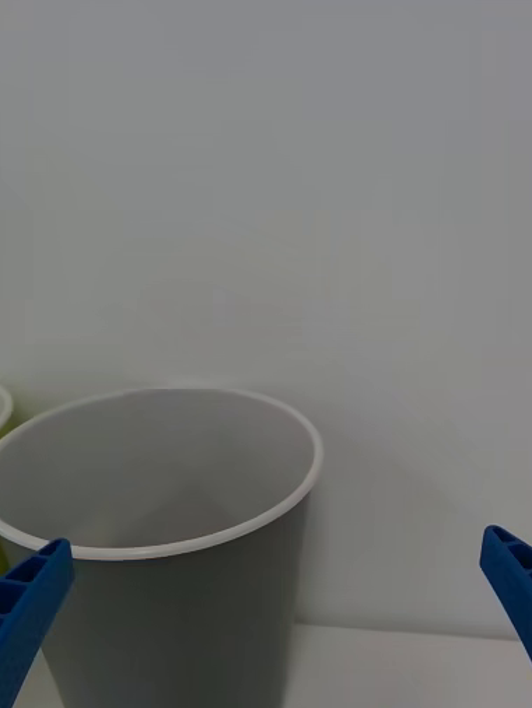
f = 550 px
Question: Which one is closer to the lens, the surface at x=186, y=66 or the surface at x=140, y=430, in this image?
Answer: The surface at x=186, y=66.

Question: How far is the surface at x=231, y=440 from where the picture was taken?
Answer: About 424 millimetres.

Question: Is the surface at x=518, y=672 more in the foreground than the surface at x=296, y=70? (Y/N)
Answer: N.

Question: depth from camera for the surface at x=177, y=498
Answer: About 446 millimetres.

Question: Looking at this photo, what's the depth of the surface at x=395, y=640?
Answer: About 468 millimetres.

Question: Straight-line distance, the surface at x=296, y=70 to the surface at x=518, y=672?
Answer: About 490 millimetres.

